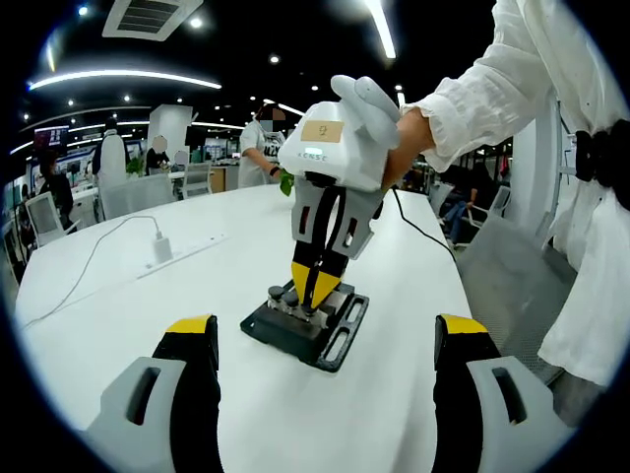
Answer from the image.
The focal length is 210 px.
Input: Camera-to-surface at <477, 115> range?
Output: 15.9cm
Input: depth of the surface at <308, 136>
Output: 11.3cm
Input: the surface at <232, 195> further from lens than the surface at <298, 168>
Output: Yes
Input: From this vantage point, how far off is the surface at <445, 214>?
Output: 249.6cm
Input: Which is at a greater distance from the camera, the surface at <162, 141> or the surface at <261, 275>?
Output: The surface at <162, 141>
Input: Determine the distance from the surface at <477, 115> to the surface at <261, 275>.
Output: 44.0cm
